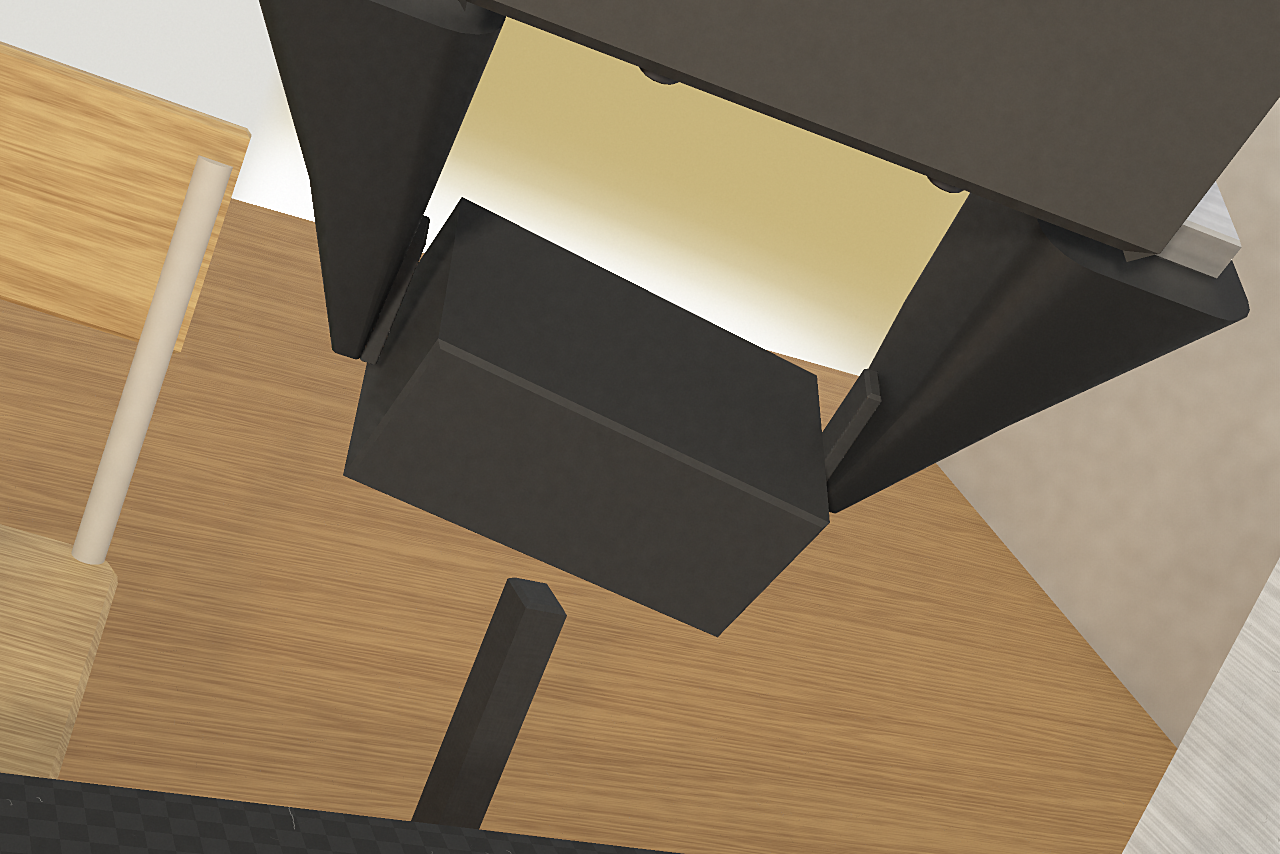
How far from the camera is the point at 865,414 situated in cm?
23.4

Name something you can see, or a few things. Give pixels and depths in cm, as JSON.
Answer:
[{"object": "block", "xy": [591, 424], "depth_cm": 21.9}]

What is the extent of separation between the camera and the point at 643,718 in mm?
2712

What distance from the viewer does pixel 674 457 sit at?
222 mm

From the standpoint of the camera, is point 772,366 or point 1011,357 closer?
point 1011,357

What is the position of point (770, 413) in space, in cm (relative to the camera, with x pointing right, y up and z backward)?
(1.8, 0.2, -24.0)

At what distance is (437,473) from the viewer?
225 millimetres

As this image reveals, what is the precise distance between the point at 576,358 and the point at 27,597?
1.260m

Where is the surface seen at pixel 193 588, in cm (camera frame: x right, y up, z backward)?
(-64.8, -23.4, -254.1)

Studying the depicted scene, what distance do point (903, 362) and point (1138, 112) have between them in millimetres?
58

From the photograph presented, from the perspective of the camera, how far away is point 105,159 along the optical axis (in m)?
1.375

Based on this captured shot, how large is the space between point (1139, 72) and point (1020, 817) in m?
2.879

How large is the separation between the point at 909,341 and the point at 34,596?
4.184 ft

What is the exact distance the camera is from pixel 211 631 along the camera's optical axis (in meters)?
2.441

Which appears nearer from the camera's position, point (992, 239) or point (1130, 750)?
point (992, 239)

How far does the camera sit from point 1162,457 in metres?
3.911

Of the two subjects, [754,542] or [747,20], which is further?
[754,542]

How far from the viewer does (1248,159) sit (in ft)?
12.979
